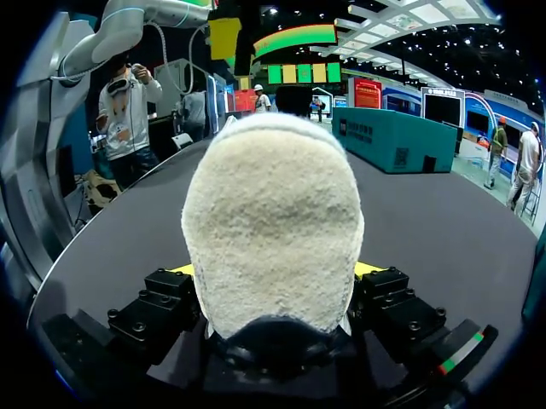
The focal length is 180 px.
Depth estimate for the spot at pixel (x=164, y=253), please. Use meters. 0.162 meters
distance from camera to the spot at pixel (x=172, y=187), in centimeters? 32.8 centimeters
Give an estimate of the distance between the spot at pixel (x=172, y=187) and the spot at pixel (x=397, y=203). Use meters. 0.412 meters
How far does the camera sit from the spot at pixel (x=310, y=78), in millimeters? 4788 millimeters
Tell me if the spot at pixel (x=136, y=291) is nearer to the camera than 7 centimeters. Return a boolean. false
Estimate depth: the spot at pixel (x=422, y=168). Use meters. 0.340 meters
